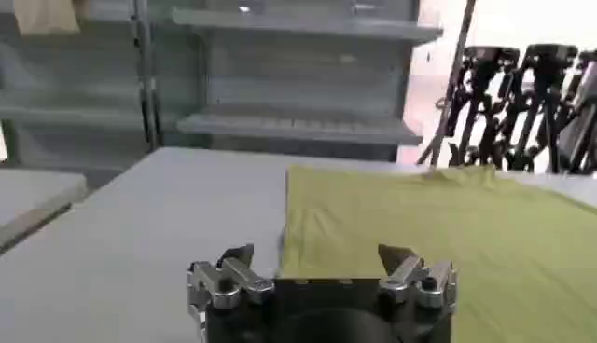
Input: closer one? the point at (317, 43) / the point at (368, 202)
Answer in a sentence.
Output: Of the point at (317, 43) and the point at (368, 202), the lower depth value goes to the point at (368, 202).
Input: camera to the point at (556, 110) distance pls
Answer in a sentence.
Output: The image puts the point at (556, 110) at a depth of 128.0cm.
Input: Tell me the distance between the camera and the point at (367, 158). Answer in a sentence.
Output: Seen from the camera, the point at (367, 158) lies at a depth of 150.1cm.
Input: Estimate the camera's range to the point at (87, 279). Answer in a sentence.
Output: The estimated depth of the point at (87, 279) from the camera is 29.9cm.
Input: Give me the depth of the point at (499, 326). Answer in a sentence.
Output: The depth of the point at (499, 326) is 27.4cm.
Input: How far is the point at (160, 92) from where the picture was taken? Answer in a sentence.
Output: In camera coordinates, the point at (160, 92) has a depth of 101.4cm.
